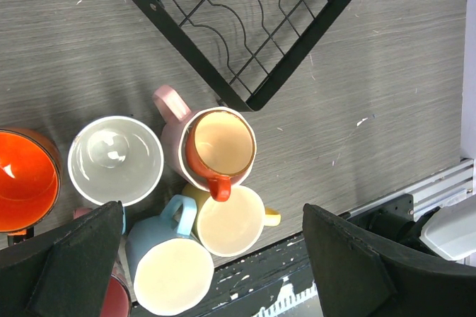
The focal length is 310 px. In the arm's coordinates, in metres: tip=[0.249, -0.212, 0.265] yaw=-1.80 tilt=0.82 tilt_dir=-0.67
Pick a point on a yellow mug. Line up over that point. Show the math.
Yellow mug: pixel (230, 221)
Where the gripper would land: (144, 168)
Error right in the image: about 0.091 m
Error up in the image: about -0.063 m
Image right, in the arm's axes = (cos(yaw), sin(yaw)) = (cos(-1.80), sin(-1.80)) = (-0.227, -0.974)
Image up, in the arm's axes = (-sin(yaw), cos(yaw)) = (0.974, -0.227)
Move = error right * image right + error up * image up = 0.091 * (-0.227, -0.974) + (-0.063) * (0.974, -0.227) = (-0.082, -0.074) m
Target = tip + move = (0.249, -0.212) + (-0.082, -0.074) = (0.167, -0.286) m
Length of the move = sqrt((-0.082)^2 + (-0.074)^2) = 0.110 m
Already lined up (within 0.02 m)? 0.110 >= 0.02, so no
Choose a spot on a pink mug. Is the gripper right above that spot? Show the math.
Pink mug: pixel (178, 116)
Where the gripper would land: (144, 168)
Error right in the image: about 0.032 m
Error up in the image: about 0.048 m
Image right, in the arm's axes = (cos(yaw), sin(yaw)) = (cos(-1.80), sin(-1.80)) = (-0.227, -0.974)
Image up, in the arm's axes = (-sin(yaw), cos(yaw)) = (0.974, -0.227)
Move = error right * image right + error up * image up = 0.032 * (-0.227, -0.974) + 0.048 * (0.974, -0.227) = (0.039, -0.042) m
Target = tip + move = (0.249, -0.212) + (0.039, -0.042) = (0.288, -0.254) m
Length of the move = sqrt(0.039^2 + (-0.042)^2) = 0.057 m
Lined up (within 0.02 m)? 0.057 >= 0.02, so no
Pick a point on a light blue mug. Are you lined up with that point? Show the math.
Light blue mug: pixel (170, 261)
Where the gripper would land: (144, 168)
Error right in the image: about 0.019 m
Error up in the image: about -0.092 m
Image right, in the arm's axes = (cos(yaw), sin(yaw)) = (cos(-1.80), sin(-1.80)) = (-0.227, -0.974)
Image up, in the arm's axes = (-sin(yaw), cos(yaw)) = (0.974, -0.227)
Move = error right * image right + error up * image up = 0.019 * (-0.227, -0.974) + (-0.092) * (0.974, -0.227) = (-0.094, 0.002) m
Target = tip + move = (0.249, -0.212) + (-0.094, 0.002) = (0.155, -0.210) m
Length of the move = sqrt((-0.094)^2 + 0.002^2) = 0.094 m
Lined up (within 0.02 m)? 0.094 >= 0.02, so no
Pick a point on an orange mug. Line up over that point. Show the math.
Orange mug: pixel (220, 141)
Where the gripper would land: (144, 168)
Error right in the image: about 0.065 m
Error up in the image: about 0.024 m
Image right, in the arm's axes = (cos(yaw), sin(yaw)) = (cos(-1.80), sin(-1.80)) = (-0.227, -0.974)
Image up, in the arm's axes = (-sin(yaw), cos(yaw)) = (0.974, -0.227)
Move = error right * image right + error up * image up = 0.065 * (-0.227, -0.974) + 0.024 * (0.974, -0.227) = (0.009, -0.069) m
Target = tip + move = (0.249, -0.212) + (0.009, -0.069) = (0.258, -0.281) m
Length of the move = sqrt(0.009^2 + (-0.069)^2) = 0.070 m
Already lined up (within 0.02 m)? 0.070 >= 0.02, so no
